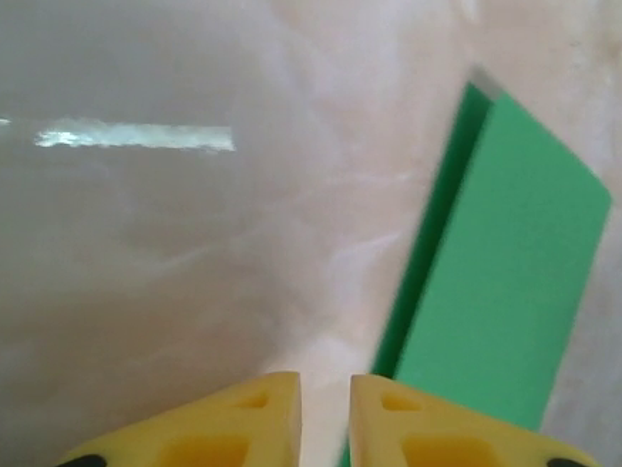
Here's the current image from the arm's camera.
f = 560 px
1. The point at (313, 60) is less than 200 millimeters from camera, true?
Yes.
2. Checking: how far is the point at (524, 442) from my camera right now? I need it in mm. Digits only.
70
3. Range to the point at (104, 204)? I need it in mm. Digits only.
75
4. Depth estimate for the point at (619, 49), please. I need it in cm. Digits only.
17.3
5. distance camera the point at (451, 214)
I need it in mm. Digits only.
128
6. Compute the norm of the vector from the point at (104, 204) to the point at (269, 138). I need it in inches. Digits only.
1.1
